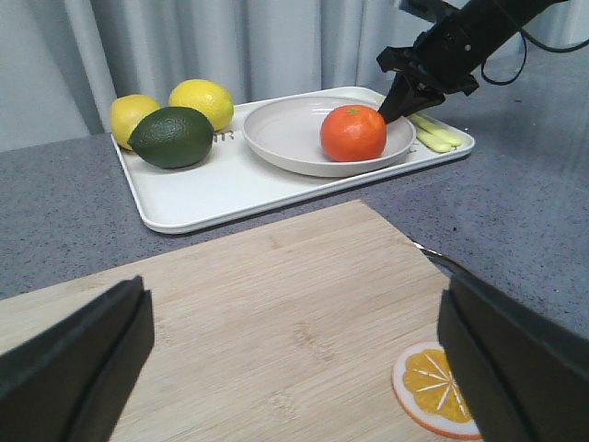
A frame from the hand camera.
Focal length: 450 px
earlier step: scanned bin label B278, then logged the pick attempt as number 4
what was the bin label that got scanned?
B278

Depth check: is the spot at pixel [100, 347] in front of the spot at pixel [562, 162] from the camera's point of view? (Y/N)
Y

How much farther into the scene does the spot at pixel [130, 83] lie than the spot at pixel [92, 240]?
23.1 cm

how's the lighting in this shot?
it's bright and even enough to see everything on the table clearly.

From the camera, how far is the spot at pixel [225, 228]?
39.8 cm

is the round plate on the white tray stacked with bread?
no, it isn't

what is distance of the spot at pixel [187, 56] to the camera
65.3 cm

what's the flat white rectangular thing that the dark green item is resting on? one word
tray

